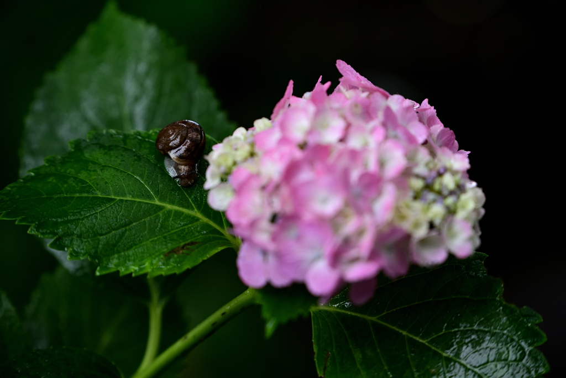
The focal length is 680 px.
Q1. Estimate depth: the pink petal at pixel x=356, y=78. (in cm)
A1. 30.9 centimeters

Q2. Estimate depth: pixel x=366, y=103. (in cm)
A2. 27.8 centimeters

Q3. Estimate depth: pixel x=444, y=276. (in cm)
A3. 32.9 centimeters

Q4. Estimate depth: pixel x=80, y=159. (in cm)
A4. 34.2 centimeters

